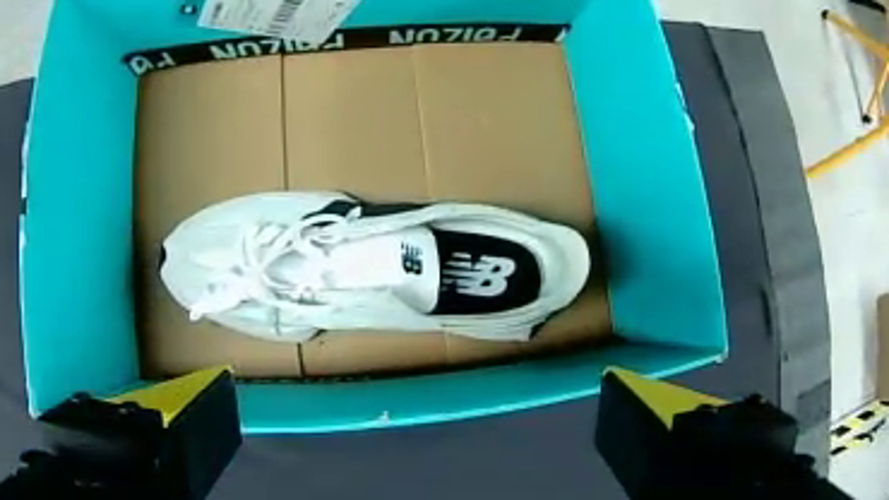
To drop the teal box @ (121,15) out of the shot soonest, which way should the camera pan, left or right? Right
Moving a pointer leftward across the image, is the shoebox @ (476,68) reached after the paper tag @ (248,3)? No
If a robot used the paper tag @ (248,3)'s position as its estimate of where the shoebox is, which way would that estimate be off in the image, left or right? Left
